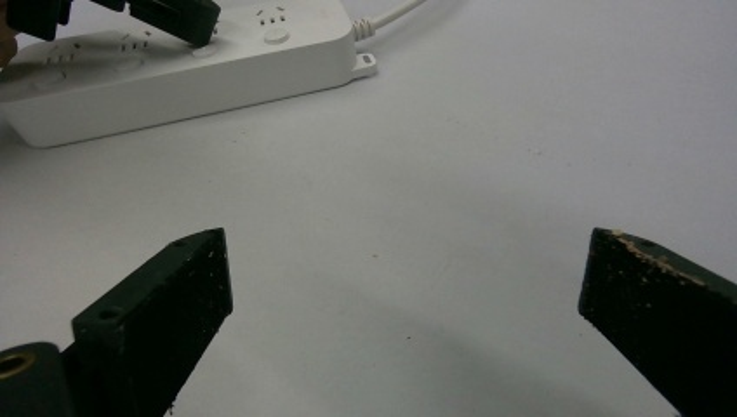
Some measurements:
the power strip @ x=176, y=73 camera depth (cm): 21
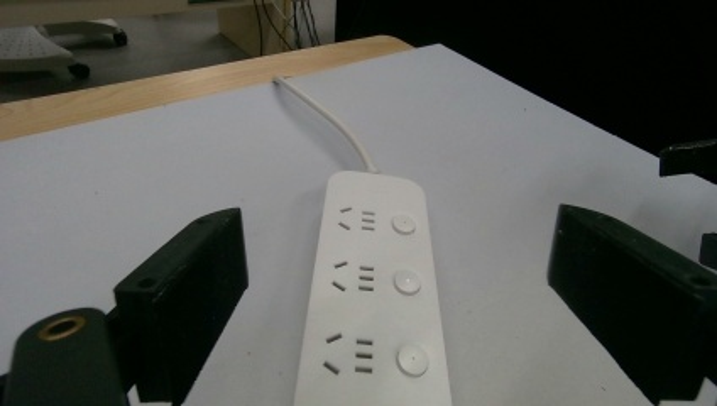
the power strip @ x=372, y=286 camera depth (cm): 19
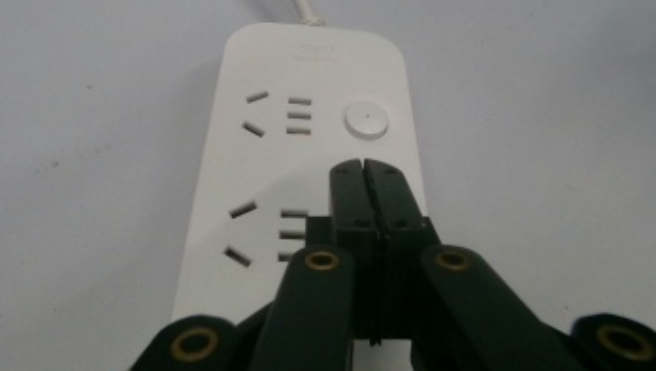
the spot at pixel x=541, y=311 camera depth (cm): 14
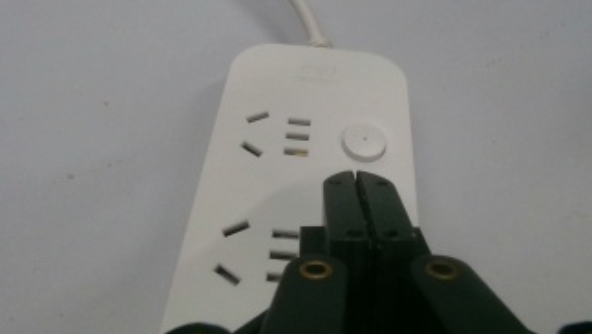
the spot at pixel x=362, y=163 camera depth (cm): 13
